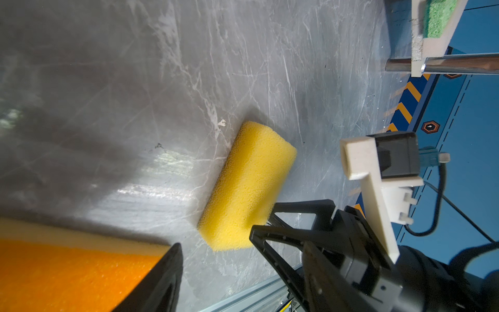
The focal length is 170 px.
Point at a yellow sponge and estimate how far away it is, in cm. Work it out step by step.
Position in the image: (260, 159)
Edge pixels: (219, 250), (273, 131)
Size in the image = sqrt((273 - 219)**2 + (250 - 131)**2) = 131 px
Real size ~ 11.1 cm
Distance = focal length * real size / size in the image = 170 * 11.1 / 131 = 14.4 cm
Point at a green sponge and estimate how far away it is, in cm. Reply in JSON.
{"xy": [439, 9], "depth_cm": 22.5}
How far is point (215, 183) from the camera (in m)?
0.164
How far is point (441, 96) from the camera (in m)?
0.629
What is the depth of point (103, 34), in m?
0.087
